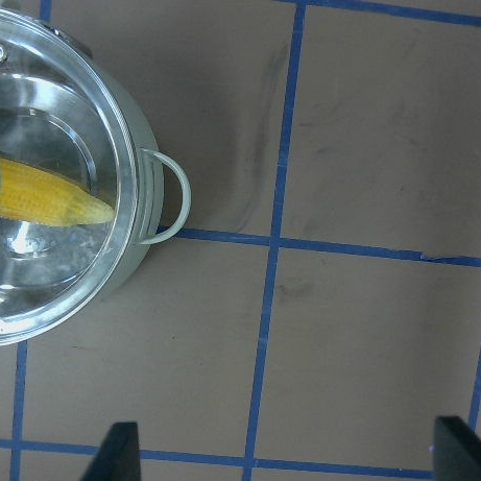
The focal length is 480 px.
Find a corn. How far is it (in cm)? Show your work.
Pixel: (57, 198)
Edges: (48, 224), (58, 174)
Apparent size = sqrt((58 - 48)**2 + (224 - 174)**2) = 51 px
Real size ~ 4.3 cm
Distance from the camera = focal length * real size / apparent size = 480 * 4.3 / 51 = 40.5 cm
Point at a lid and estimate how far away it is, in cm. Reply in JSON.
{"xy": [24, 271], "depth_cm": 41.0}
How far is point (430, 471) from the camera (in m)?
0.520
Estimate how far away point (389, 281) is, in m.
0.497
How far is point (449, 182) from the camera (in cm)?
48.8
